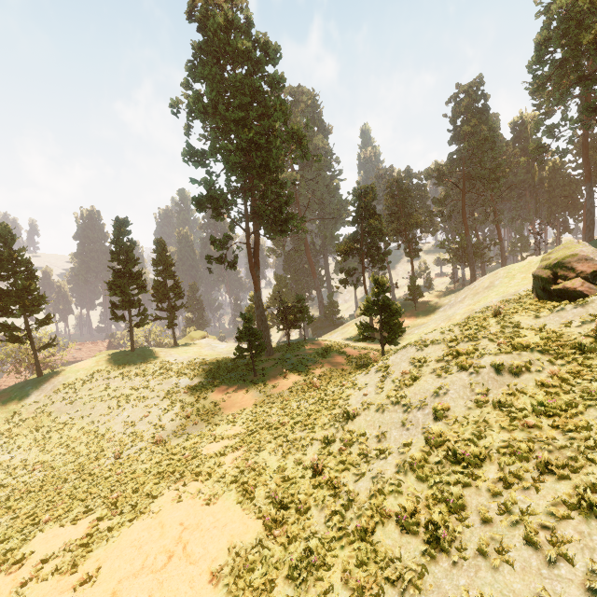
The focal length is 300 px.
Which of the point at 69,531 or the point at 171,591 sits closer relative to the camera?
the point at 171,591

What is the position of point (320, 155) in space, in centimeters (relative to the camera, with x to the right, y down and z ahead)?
(253, -1653, 3447)

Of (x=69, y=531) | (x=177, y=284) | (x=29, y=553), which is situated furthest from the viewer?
(x=177, y=284)

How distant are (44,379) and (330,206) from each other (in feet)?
200

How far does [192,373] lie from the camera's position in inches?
1246

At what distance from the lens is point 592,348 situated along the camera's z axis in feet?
32.3

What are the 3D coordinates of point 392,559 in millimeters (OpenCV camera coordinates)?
(2288, 6363, 7285)

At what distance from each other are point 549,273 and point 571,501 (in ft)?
39.2

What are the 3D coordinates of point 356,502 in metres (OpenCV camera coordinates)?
(1.81, 6.34, 9.28)

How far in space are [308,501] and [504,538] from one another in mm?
6473

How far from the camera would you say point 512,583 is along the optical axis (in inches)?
211

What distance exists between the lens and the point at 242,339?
1072 inches

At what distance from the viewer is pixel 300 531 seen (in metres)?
9.54

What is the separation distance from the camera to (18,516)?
46.9 feet

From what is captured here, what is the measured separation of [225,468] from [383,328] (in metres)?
18.3

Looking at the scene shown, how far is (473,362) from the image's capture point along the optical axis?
472 inches

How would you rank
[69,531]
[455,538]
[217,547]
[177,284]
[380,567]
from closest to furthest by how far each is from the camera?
[455,538] < [380,567] < [217,547] < [69,531] < [177,284]

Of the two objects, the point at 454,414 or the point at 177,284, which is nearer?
the point at 454,414

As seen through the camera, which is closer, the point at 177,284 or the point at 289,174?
the point at 177,284

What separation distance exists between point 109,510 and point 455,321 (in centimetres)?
3714

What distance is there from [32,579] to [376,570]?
1203cm

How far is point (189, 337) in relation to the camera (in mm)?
51031

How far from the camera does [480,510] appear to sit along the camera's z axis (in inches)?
272
